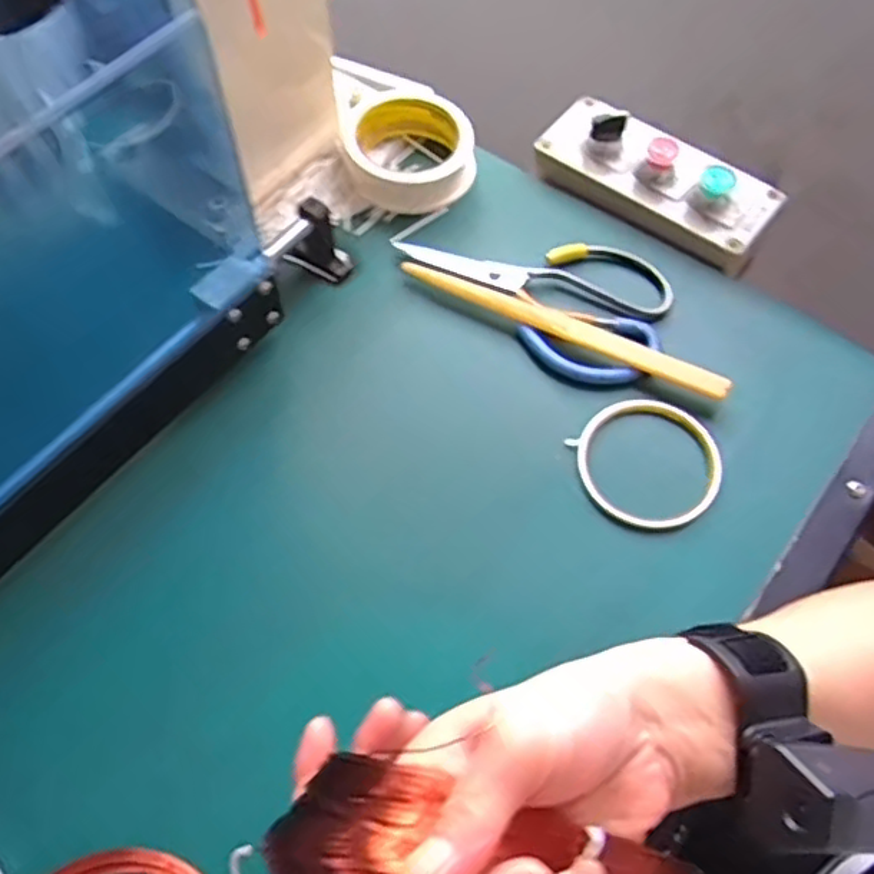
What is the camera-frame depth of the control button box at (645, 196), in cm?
58.8
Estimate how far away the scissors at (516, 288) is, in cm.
55.1
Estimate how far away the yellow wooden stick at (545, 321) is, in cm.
52.8
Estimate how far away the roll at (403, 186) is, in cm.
59.6
